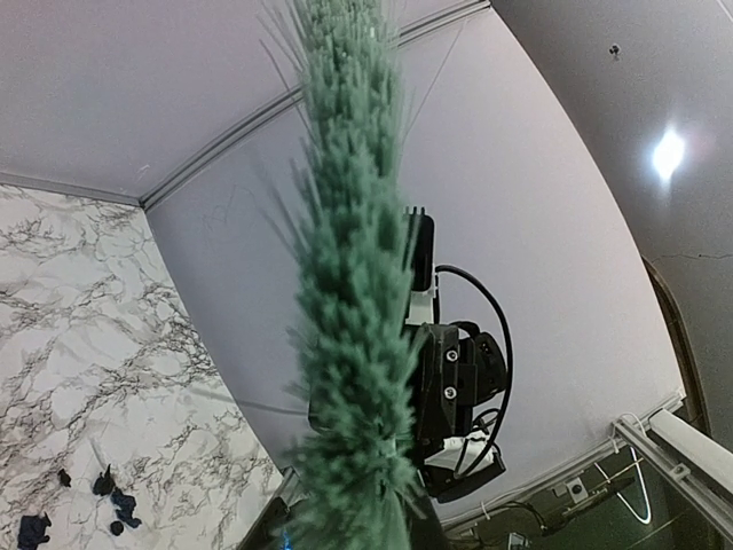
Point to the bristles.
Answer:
(349,287)

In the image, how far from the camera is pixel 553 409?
0.746 metres

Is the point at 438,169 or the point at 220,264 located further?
the point at 220,264

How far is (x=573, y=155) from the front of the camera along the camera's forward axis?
719mm

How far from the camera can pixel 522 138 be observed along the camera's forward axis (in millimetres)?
732

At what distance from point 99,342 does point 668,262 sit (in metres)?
2.790

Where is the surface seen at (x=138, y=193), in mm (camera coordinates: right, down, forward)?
(-556, -211, 780)

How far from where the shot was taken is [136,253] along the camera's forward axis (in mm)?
699

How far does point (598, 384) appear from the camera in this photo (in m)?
0.730

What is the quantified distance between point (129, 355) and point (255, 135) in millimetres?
541

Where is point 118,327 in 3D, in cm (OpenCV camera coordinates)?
(-43.6, 7.6, 55.9)

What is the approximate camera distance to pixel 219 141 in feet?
2.592

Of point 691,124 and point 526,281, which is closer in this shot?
point 526,281

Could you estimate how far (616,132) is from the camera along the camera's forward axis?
73.78 inches

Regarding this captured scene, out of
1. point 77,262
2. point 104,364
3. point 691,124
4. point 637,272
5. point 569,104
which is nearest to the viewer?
point 104,364

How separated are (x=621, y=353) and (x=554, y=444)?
0.815ft

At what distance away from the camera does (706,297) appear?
1.796 meters

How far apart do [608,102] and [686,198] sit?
713mm
